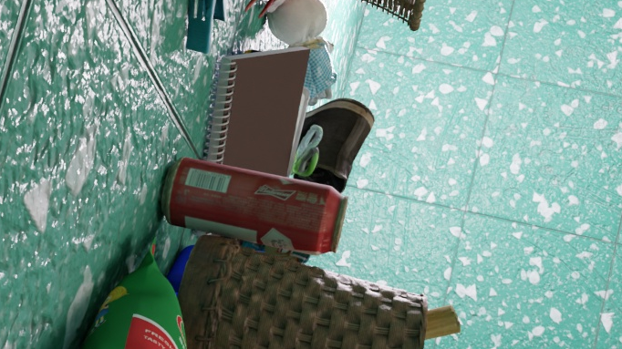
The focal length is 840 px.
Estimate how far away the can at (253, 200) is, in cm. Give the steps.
Edges: (162, 189), (342, 225)
Real size ≈ 17.3 cm
Size in the image = sqrt((342 - 162)^2 + (225 - 189)^2) = 184 px
Distance from the camera = focal length * real size / size in the image = 840 * 17.3 / 184 = 79.0 cm
